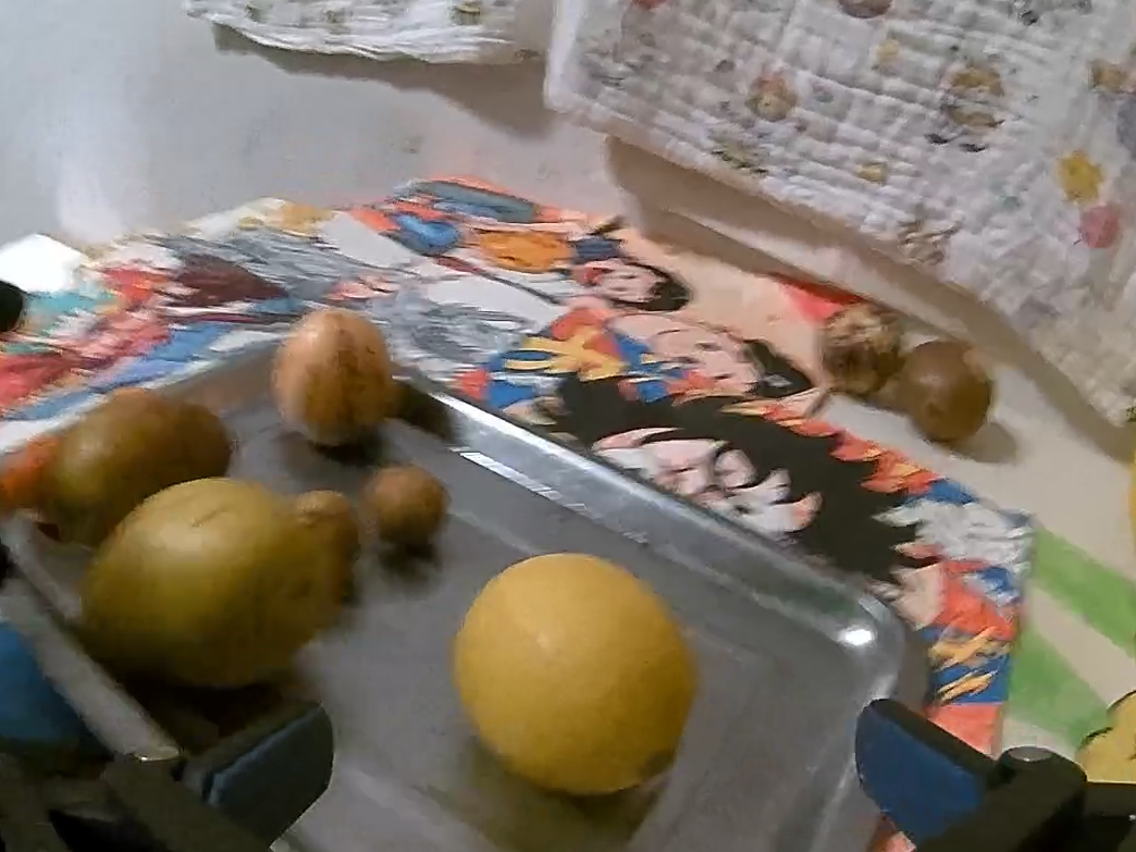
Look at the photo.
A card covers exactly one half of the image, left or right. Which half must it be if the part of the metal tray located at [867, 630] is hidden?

right

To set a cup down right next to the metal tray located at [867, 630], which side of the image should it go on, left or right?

right

